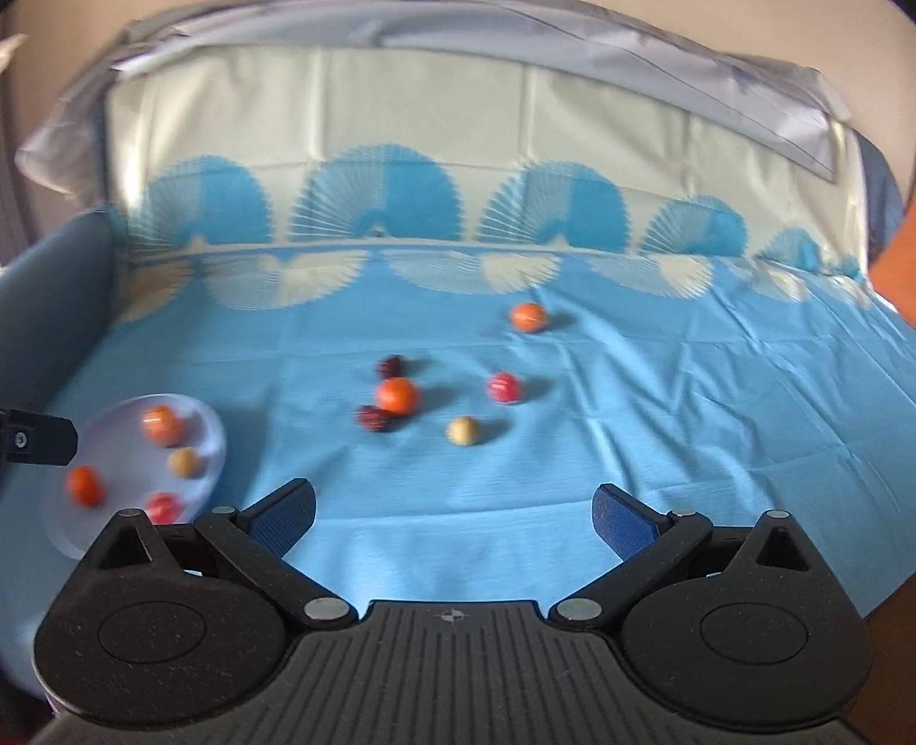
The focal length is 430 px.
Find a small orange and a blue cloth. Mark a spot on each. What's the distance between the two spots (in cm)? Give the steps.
Small orange: at (395, 394), depth ~ 36.4 cm
Blue cloth: at (733, 402), depth ~ 39.3 cm
Difference in the image plane ~ 35.0 cm
Depth difference = 39.3 - 36.4 = 2.9 cm
Total distance = sqrt(difference in the image plane**2 + depth difference**2) = sqrt(35.0**2 + 2.9**2) = 35.1 cm
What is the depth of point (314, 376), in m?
0.41
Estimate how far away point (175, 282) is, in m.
0.56
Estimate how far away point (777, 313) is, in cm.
54.8
